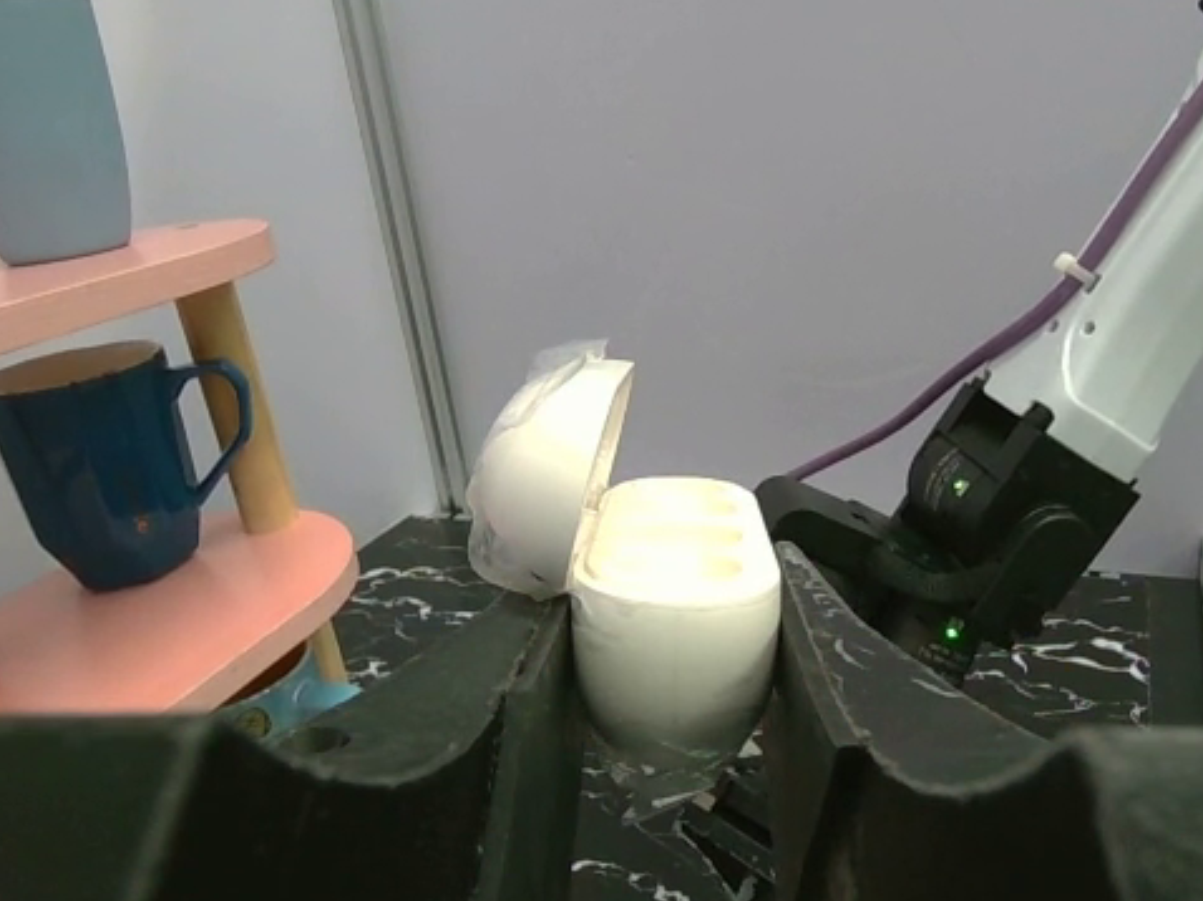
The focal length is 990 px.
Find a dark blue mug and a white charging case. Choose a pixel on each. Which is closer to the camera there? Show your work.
Dark blue mug: pixel (86, 424), depth ≈ 44.2 cm
White charging case: pixel (663, 562), depth ≈ 11.9 cm
Compare the depths: 11.9 < 44.2
Closer to the camera: white charging case
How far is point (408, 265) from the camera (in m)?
0.98
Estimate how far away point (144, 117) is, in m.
0.73
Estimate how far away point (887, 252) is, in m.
0.81
